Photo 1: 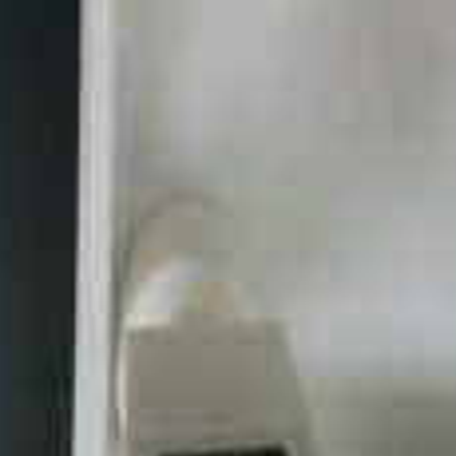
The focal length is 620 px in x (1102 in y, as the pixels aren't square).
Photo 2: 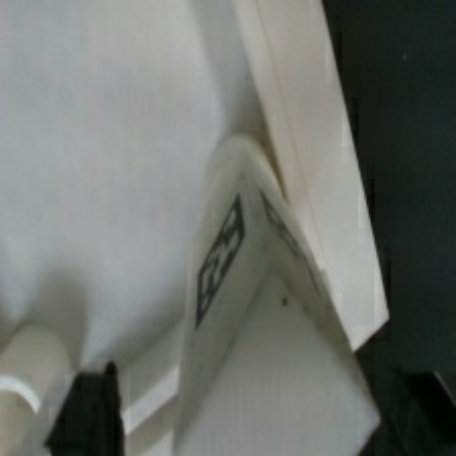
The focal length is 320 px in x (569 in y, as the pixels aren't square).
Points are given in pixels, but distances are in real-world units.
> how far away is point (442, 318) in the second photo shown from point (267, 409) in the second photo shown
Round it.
16 cm
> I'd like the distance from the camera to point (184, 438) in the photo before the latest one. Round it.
10 cm
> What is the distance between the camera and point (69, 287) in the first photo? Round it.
16 cm
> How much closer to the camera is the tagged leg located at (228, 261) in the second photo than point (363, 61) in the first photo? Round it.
8 cm
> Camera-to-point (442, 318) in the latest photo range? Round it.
18 cm
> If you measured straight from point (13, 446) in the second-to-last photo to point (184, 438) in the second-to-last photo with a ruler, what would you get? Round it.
8 cm
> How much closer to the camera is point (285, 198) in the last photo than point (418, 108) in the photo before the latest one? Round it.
3 cm
